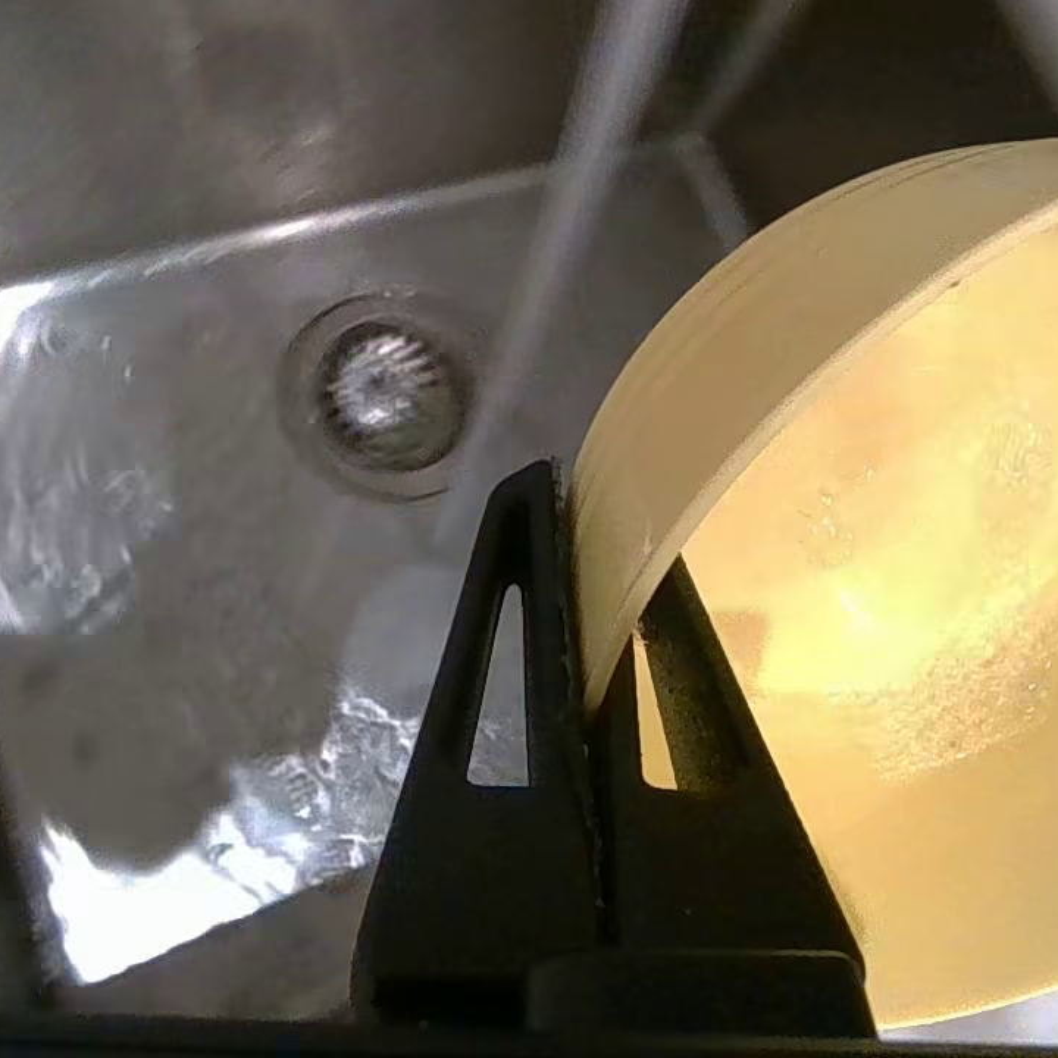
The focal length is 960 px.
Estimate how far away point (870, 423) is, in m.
0.15
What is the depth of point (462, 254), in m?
0.53
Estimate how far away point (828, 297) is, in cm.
9.5
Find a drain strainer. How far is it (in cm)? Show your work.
Position in the image: (376, 369)
Opposite edges: (365, 490), (386, 292)
Apparent size = sqrt((386 - 365)**2 + (490 - 292)**2) = 199 px
Physical size ~ 11.1 cm
Depth = focal length * physical size / apparent size = 960 * 11.1 / 199 = 53.5 cm
